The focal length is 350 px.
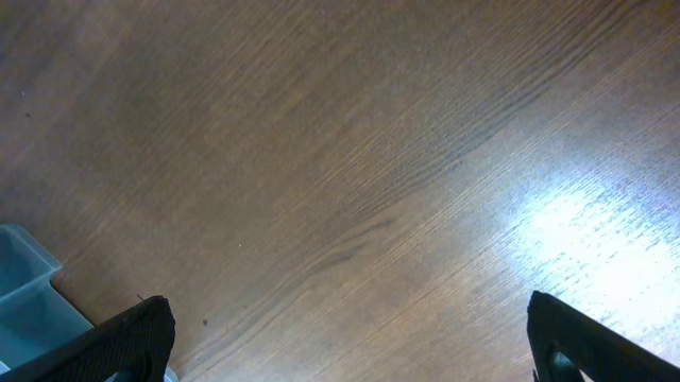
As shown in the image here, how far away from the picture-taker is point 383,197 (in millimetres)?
308

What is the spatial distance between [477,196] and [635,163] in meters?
0.133

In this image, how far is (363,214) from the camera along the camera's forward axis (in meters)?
0.311

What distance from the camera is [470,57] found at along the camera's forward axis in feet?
0.926

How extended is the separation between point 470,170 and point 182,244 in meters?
0.273

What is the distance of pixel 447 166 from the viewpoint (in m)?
0.299

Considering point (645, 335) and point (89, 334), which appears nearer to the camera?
point (89, 334)

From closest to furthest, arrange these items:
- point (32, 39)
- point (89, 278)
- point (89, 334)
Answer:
point (89, 334), point (32, 39), point (89, 278)

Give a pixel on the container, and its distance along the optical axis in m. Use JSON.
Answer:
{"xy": [26, 287], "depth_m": 0.332}

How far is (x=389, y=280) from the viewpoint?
1.053 ft

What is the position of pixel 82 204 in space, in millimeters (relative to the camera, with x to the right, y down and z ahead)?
(-243, 14, 326)

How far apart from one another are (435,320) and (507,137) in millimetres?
180

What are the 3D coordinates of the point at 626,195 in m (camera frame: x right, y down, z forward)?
(0.250, 0.005, 0.294)

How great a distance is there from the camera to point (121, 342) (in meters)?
0.074

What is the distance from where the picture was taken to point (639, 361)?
0.061m

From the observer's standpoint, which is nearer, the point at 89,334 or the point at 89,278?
the point at 89,334

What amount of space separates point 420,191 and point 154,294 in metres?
0.276

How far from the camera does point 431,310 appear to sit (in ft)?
1.063
